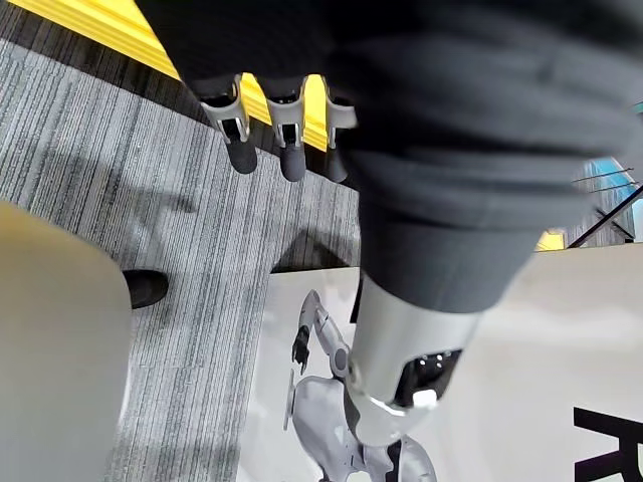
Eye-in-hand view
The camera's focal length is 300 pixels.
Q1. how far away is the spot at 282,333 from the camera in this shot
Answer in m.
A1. 0.605m.

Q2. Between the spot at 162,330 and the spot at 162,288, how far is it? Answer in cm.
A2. 8.1cm.

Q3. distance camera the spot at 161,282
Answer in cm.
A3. 55.4cm.

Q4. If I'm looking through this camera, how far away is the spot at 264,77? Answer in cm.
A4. 7.5cm.

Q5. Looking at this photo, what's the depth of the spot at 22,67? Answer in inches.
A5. 19.5in.

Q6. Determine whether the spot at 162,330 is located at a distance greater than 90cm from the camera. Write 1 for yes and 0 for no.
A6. 0

